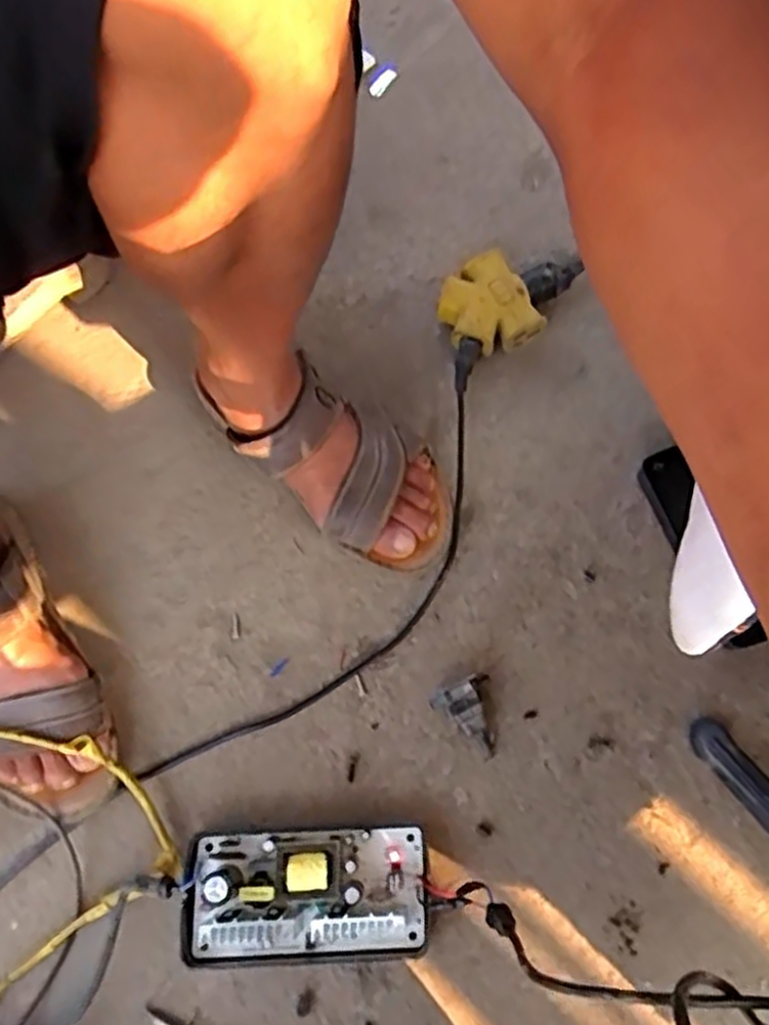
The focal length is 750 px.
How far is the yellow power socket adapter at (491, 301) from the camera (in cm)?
67.6
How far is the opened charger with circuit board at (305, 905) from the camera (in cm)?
54.4
